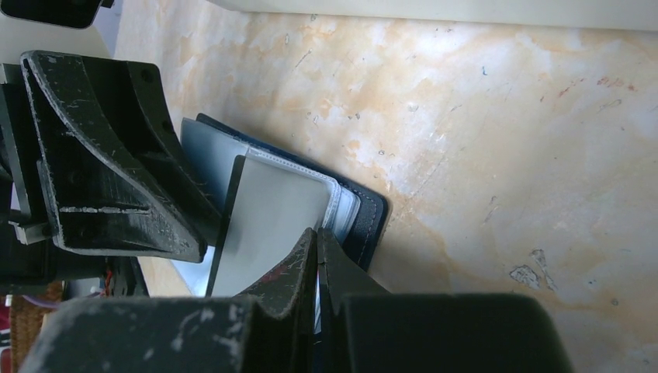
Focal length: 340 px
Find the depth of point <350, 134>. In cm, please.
15.2 cm

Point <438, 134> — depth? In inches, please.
4.7 in

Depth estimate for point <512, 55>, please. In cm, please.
10.3 cm

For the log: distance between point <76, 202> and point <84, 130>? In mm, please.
41 mm

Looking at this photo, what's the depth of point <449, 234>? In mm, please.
115 mm

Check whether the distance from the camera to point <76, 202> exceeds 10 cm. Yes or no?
yes

